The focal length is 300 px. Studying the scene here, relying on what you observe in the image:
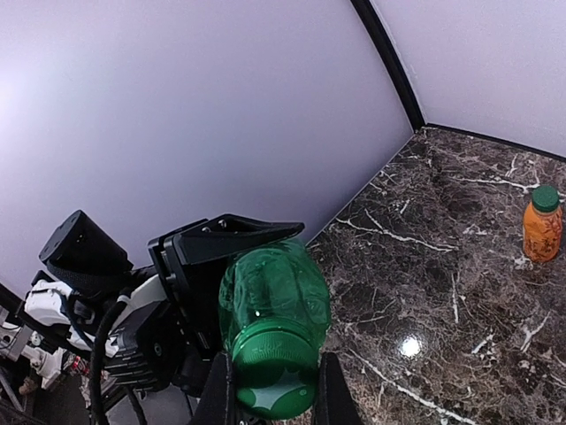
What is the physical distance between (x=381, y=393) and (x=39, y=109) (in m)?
0.718

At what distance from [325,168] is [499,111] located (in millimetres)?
421

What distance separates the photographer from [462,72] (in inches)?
19.97

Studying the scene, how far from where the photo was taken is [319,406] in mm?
69

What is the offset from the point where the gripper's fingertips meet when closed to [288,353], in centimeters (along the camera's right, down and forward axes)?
(0.4, -1.0, -0.9)

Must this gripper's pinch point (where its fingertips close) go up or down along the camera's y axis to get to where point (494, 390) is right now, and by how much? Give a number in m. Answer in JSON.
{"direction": "down", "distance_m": 0.176}

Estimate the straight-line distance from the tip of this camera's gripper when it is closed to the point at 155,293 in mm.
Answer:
127

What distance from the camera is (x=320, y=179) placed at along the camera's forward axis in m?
0.691

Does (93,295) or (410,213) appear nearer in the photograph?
(93,295)

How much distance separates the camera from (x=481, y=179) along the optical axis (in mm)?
497

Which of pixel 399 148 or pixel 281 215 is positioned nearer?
pixel 281 215

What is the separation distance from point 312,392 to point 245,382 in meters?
0.021

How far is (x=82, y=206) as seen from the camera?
0.491 m

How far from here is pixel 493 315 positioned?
1.109 feet

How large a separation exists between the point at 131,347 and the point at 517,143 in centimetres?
72.4

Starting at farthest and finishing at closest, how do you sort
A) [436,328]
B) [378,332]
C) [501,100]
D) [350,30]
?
[350,30] → [501,100] → [378,332] → [436,328]

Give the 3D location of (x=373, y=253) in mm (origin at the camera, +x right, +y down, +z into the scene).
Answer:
(187, 76, 551)

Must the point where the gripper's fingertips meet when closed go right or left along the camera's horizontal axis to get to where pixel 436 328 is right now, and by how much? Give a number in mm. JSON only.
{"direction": "right", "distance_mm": 239}

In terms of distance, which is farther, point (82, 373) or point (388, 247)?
point (82, 373)

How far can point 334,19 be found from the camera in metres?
0.568

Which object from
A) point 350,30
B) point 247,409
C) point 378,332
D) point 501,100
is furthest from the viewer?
point 350,30

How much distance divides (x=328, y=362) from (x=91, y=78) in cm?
55.1

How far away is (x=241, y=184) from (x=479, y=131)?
1.861ft

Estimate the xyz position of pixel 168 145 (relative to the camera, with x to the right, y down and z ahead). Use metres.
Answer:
(-0.196, -0.125, 0.527)

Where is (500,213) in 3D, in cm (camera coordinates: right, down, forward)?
(39.4, 0.1, 42.9)

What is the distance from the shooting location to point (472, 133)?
0.589 metres

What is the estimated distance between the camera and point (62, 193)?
466 mm
